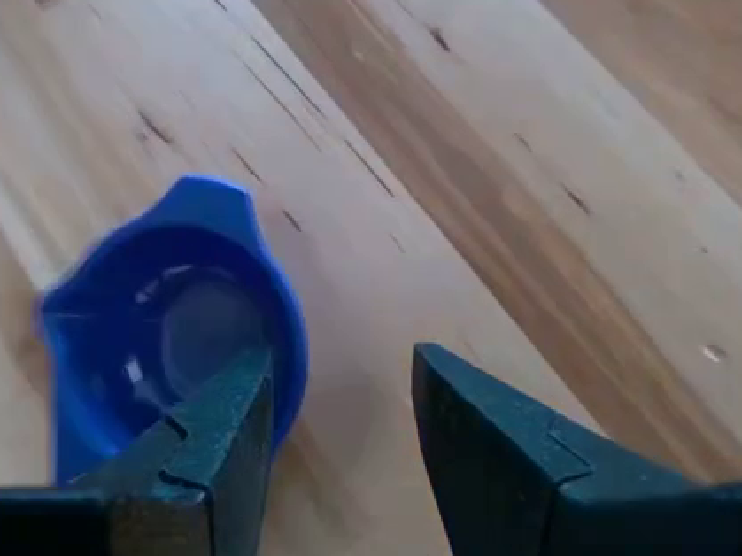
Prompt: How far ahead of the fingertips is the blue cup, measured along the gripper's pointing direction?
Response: 2.6cm

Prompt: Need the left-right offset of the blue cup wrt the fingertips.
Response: left: 3.8cm

